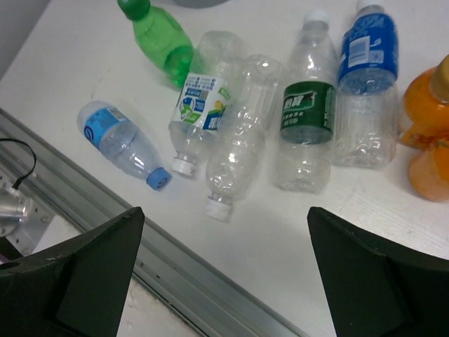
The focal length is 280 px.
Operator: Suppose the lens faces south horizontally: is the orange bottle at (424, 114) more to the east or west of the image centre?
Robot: West.
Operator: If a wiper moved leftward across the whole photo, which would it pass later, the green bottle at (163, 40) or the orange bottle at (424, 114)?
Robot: The green bottle.
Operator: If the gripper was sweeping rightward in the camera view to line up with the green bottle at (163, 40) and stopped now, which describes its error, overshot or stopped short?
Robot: Overshot.
